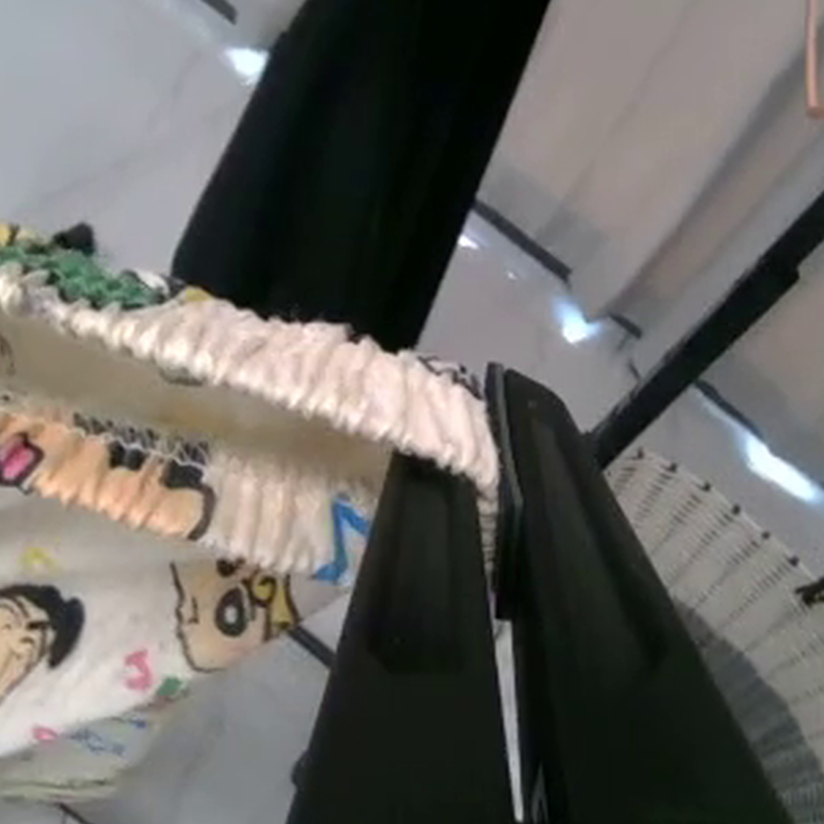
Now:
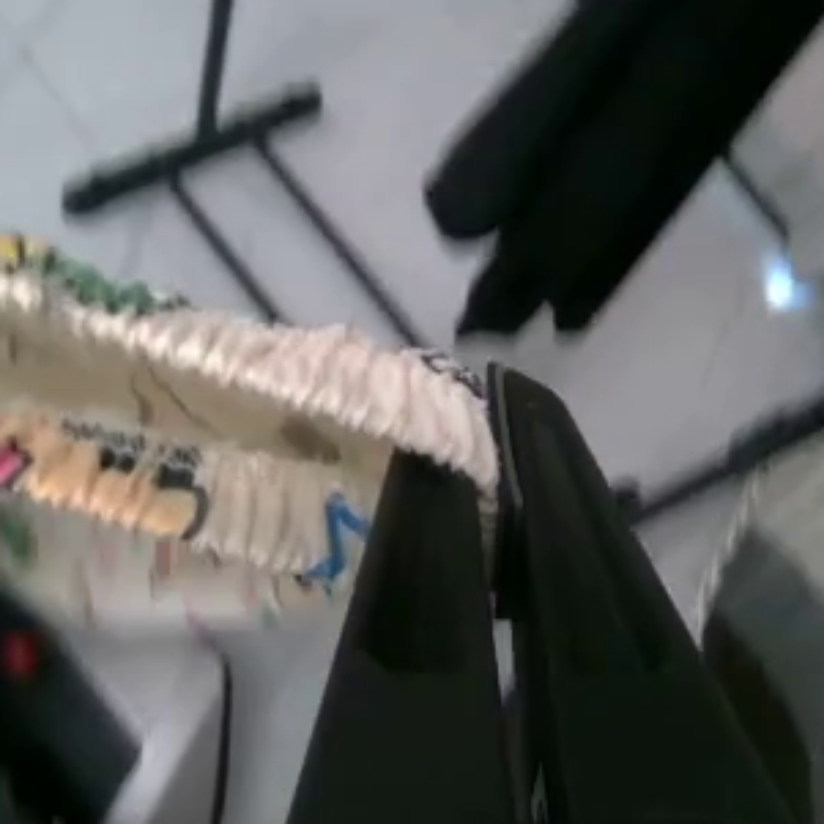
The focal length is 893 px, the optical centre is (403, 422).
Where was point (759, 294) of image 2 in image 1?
[557, 336]
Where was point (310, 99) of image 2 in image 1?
[83, 242]
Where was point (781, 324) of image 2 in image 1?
[583, 358]
